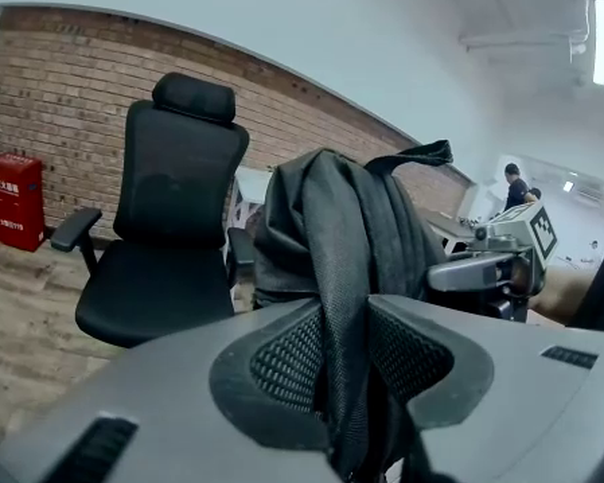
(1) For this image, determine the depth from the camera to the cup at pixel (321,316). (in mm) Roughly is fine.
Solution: not found
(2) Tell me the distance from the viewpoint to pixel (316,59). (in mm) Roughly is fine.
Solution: 923 millimeters
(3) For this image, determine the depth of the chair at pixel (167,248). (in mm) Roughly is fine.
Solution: 871 millimeters
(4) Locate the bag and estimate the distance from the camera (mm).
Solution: (343,233), 120 millimeters
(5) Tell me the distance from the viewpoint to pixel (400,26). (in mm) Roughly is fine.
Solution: 873 millimeters
